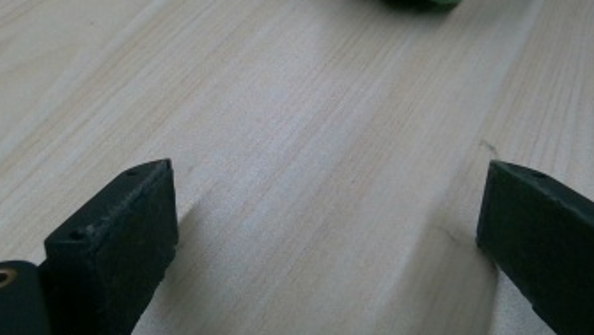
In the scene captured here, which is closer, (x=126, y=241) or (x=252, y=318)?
(x=126, y=241)

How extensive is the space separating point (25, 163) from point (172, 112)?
1.78 inches

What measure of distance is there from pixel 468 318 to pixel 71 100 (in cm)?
13.3

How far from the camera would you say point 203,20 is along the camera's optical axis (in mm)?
140

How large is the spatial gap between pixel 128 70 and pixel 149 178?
67mm

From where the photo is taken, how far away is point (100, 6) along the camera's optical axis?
0.468ft

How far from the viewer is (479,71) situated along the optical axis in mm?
130

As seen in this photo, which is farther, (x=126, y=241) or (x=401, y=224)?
(x=401, y=224)

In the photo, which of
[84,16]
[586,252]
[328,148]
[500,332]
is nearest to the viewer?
[586,252]

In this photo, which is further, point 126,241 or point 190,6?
point 190,6

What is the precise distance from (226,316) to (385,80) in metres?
0.087

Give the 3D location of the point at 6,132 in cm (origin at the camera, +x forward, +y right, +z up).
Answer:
(11.8, -9.0, 1.1)

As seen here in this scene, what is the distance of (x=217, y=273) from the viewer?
100 millimetres

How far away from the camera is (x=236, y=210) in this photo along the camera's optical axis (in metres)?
0.107

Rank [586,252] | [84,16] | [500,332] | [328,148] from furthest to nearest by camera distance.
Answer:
1. [84,16]
2. [328,148]
3. [500,332]
4. [586,252]

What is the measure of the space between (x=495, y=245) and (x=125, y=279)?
0.080 meters

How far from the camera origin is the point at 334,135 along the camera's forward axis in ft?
0.388

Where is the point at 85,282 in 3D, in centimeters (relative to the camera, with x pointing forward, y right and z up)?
(5.9, -3.2, -1.8)

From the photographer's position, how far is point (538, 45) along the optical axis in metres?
0.136

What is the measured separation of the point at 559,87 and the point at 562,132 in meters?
0.018

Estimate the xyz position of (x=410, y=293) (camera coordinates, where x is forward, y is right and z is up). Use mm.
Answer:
(98, 29, -32)

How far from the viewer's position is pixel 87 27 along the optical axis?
0.452 feet

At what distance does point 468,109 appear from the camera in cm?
12.3
